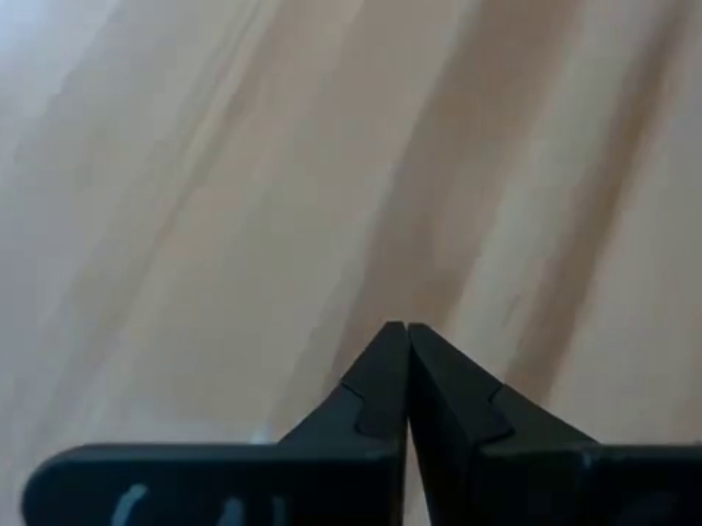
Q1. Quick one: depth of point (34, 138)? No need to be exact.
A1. 19 centimeters

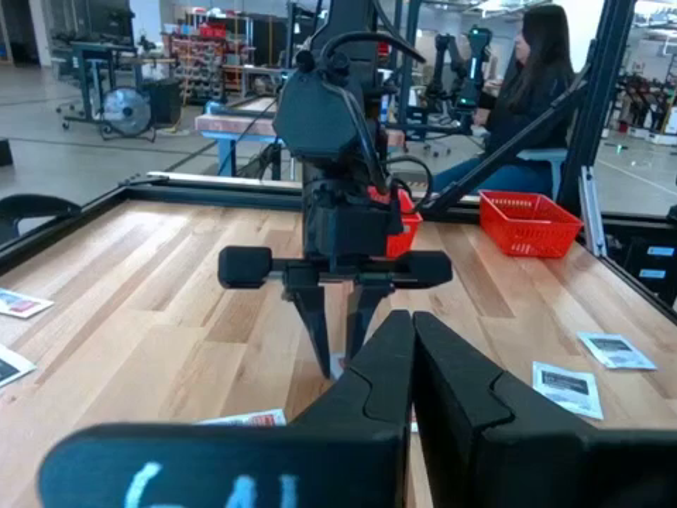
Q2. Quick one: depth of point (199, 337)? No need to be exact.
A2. 42 centimeters

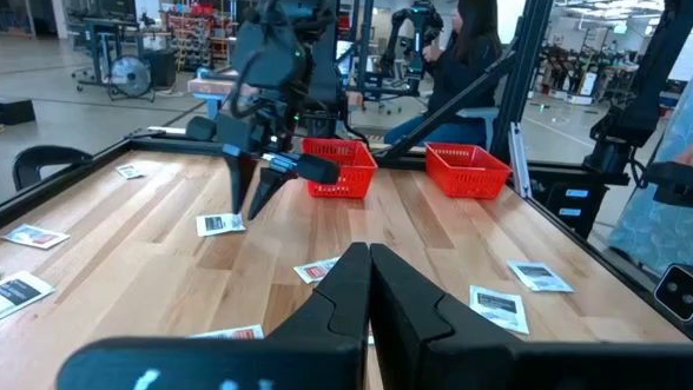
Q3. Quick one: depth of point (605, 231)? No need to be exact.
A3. 253 centimeters

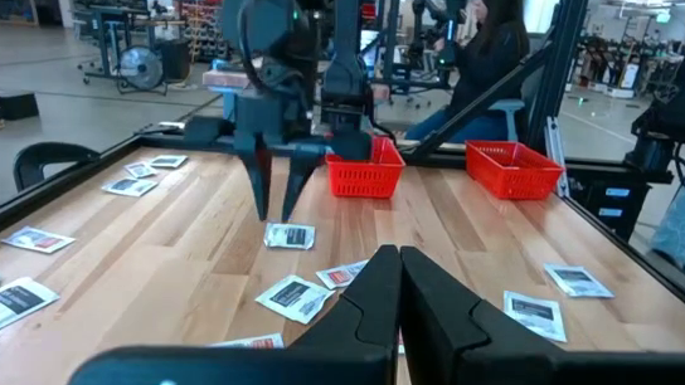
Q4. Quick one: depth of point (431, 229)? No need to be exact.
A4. 53 centimeters

